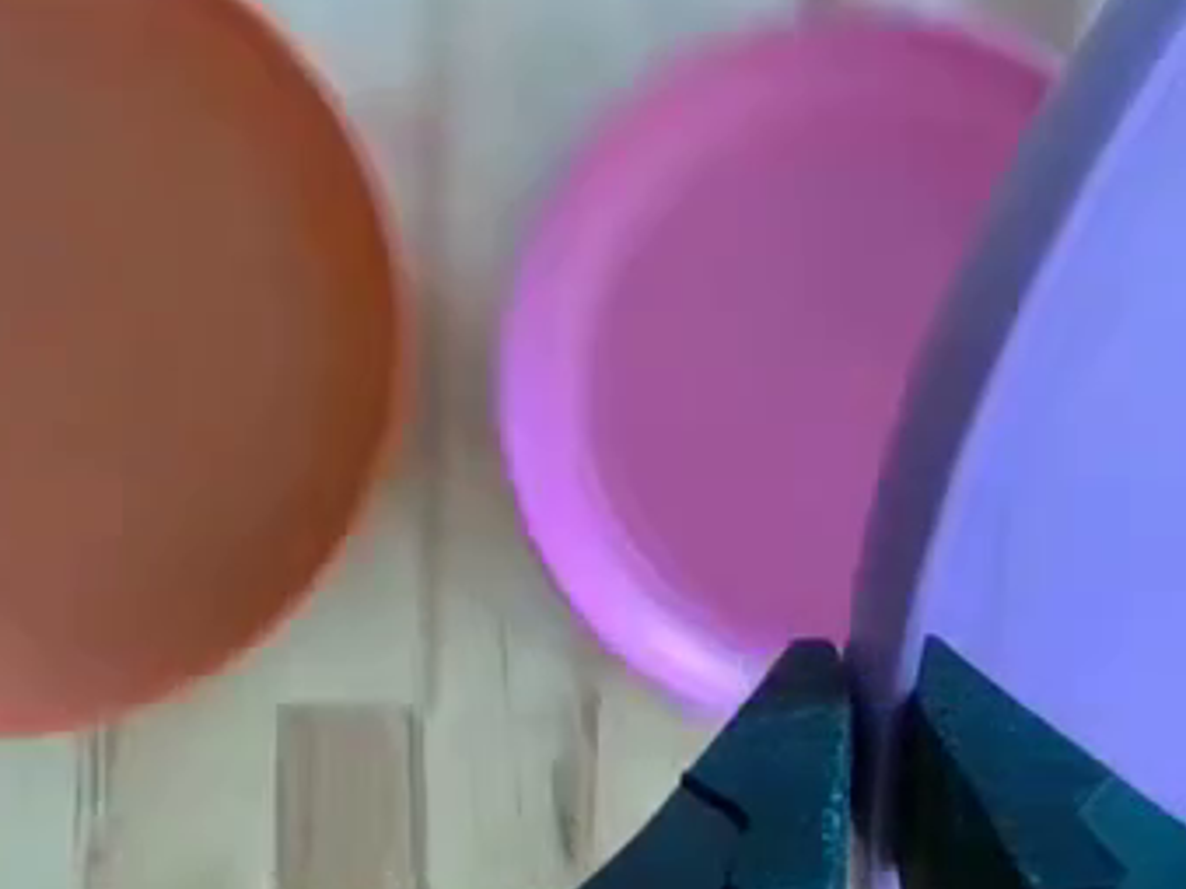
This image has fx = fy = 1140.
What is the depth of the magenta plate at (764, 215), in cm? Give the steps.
Real size ≈ 17.5 cm
Edges: (609, 642), (846, 13)
Size in pixels = √((846 - 609)² + (642 - 13)²) = 672 px
Distance from the camera = focal length · real size / size in pixels = 1140 · 17.5 / 672 = 29.7 cm
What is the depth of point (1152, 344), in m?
0.129
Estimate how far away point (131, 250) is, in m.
0.288
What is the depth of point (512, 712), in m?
0.322
